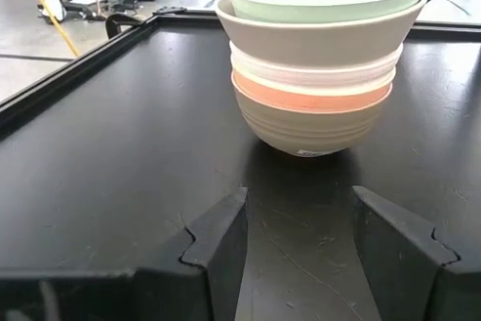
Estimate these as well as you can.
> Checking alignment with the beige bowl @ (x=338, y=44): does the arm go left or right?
right
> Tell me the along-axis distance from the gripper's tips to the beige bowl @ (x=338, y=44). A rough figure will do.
about 118mm
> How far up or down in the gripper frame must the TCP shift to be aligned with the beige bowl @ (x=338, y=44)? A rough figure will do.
49mm up
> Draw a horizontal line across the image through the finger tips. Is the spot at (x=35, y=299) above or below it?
below
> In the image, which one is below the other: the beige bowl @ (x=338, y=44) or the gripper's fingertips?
the gripper's fingertips
